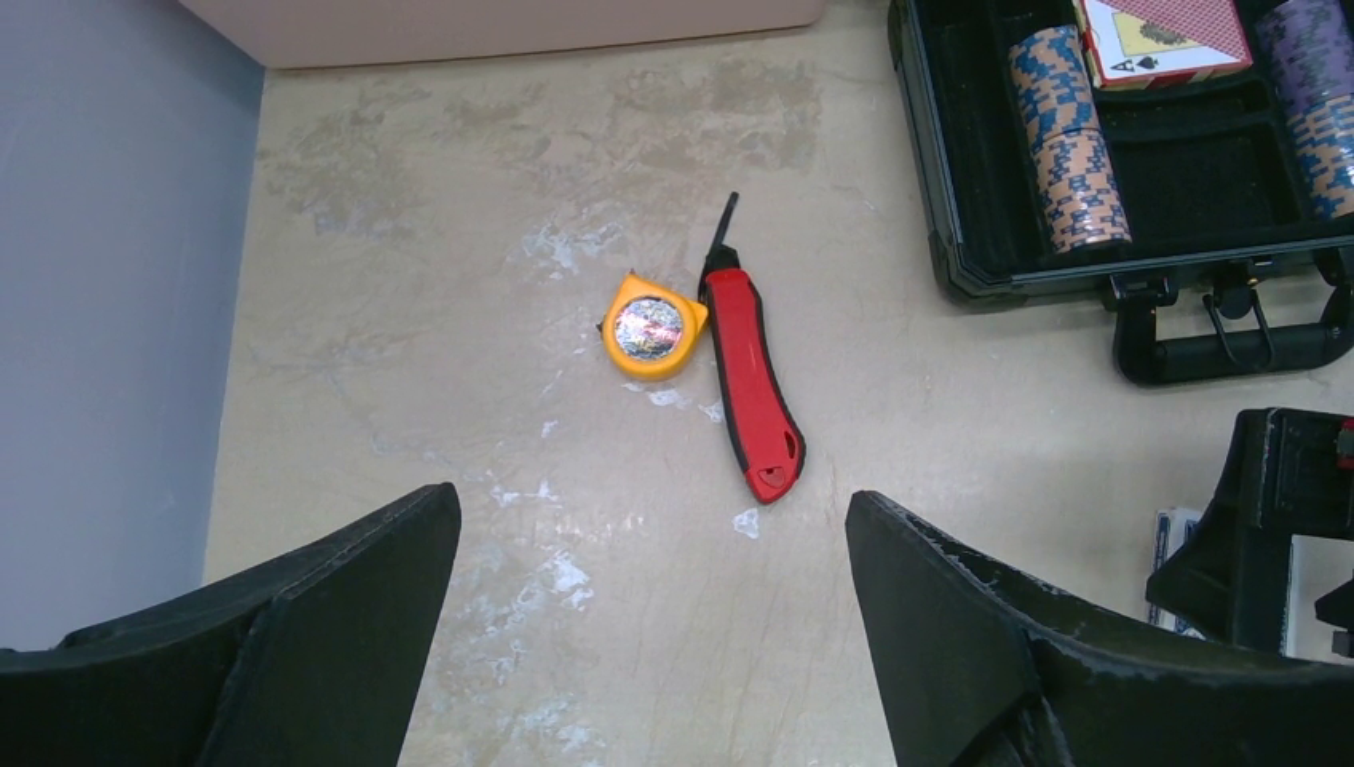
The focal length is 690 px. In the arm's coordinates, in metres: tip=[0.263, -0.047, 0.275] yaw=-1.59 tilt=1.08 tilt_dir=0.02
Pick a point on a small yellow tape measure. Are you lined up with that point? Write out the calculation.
Small yellow tape measure: at (650, 328)
Where the gripper would land if lowered straight down: (708, 537)
Gap right in the image ~ -0.033 m
Gap up in the image ~ 0.121 m
Image right, in the arm's axes = (cos(yaw), sin(yaw)) = (cos(-1.59), sin(-1.59)) = (-0.019, -1.000)
Image up, in the arm's axes = (-sin(yaw), cos(yaw)) = (1.000, -0.019)
Move = gap right * image right + gap up * image up = -0.033 * (-0.019, -1.000) + 0.121 * (1.000, -0.019) = (0.122, 0.031) m
New position = tip + move = (0.263, -0.047) + (0.122, 0.031) = (0.385, -0.016) m
Length of the move = sqrt(0.122**2 + 0.031**2) = 0.126 m
Lined up (within 0.02 m)? 0.126 >= 0.02, so no
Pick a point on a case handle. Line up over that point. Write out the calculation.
Case handle: at (1228, 336)
Where the gripper would land if lowered straight down: (708, 537)
Gap right in the image ~ 0.297 m
Gap up in the image ~ 0.110 m
Image right, in the arm's axes = (cos(yaw), sin(yaw)) = (cos(-1.59), sin(-1.59)) = (-0.019, -1.000)
Image up, in the arm's axes = (-sin(yaw), cos(yaw)) = (1.000, -0.019)
Move = gap right * image right + gap up * image up = 0.297 * (-0.019, -1.000) + 0.110 * (1.000, -0.019) = (0.104, -0.299) m
New position = tip + move = (0.263, -0.047) + (0.104, -0.299) = (0.367, -0.346) m
Length of the move = sqrt(0.104**2 + (-0.299)**2) = 0.317 m
Already lined up (within 0.02 m)? 0.317 >= 0.02, so no
